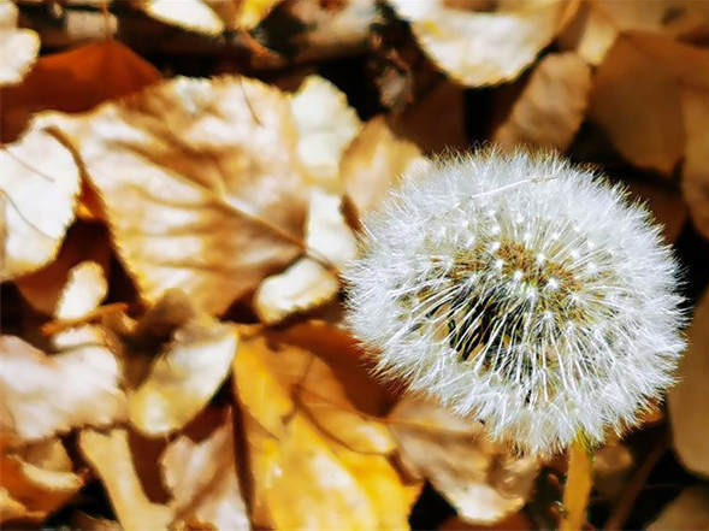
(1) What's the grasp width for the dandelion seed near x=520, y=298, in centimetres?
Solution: For the dandelion seed near x=520, y=298, the width is 4.3 cm.
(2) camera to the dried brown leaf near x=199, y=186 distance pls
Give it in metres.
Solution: The dried brown leaf near x=199, y=186 is at a depth of 0.196 m.
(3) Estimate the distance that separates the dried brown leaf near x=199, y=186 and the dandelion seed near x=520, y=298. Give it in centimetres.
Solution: Between the dried brown leaf near x=199, y=186 and the dandelion seed near x=520, y=298, the distance is 5.1 cm.
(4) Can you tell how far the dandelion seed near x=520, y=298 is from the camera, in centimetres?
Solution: The distance between the lens and the dandelion seed near x=520, y=298 is 17.7 cm.
